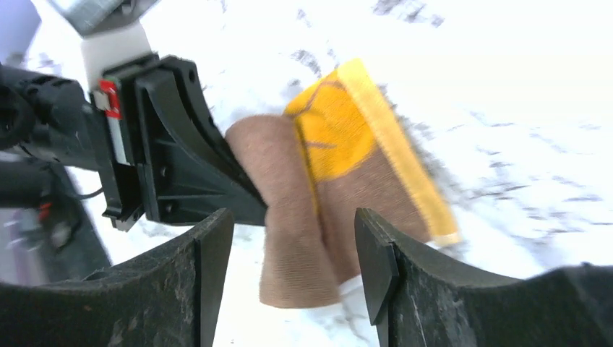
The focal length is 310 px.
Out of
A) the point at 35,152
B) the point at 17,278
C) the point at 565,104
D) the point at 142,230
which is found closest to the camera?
the point at 565,104

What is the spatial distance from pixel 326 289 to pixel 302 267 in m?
0.019

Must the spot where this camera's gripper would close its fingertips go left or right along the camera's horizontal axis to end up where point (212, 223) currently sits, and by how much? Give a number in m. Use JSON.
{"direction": "left", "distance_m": 0.029}

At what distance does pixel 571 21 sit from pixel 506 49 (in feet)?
0.107

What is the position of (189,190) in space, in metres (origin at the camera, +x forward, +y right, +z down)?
(0.206, -0.078, 0.010)

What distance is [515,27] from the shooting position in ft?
0.610

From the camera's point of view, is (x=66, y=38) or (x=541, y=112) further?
(x=66, y=38)

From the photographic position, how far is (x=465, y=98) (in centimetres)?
19.5

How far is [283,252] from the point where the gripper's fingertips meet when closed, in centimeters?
4.7

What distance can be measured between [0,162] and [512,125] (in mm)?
537

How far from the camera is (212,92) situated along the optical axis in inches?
11.92

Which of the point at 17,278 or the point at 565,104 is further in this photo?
the point at 17,278

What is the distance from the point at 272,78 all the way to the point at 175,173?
0.393 feet

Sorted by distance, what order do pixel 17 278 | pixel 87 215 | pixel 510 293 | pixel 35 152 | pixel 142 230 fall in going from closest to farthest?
pixel 510 293 → pixel 35 152 → pixel 142 230 → pixel 87 215 → pixel 17 278

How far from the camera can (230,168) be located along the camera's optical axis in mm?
206

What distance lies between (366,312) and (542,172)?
0.452ft

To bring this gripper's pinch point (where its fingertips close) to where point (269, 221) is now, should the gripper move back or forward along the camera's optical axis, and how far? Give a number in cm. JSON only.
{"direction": "forward", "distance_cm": 4.5}

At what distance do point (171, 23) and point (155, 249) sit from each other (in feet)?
1.084

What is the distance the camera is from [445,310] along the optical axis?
0.185ft

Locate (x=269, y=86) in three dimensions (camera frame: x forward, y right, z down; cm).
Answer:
(27.0, -3.4, -7.7)

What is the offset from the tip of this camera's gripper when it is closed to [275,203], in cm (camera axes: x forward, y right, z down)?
(4.5, -1.4, -0.1)

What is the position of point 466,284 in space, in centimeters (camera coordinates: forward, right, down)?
(5.7, 2.9, 2.0)

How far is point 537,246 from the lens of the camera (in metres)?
0.171

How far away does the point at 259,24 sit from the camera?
28.2cm

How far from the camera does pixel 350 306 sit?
0.218 meters

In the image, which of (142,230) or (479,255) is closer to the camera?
(479,255)

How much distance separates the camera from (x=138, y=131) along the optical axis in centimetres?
17.1
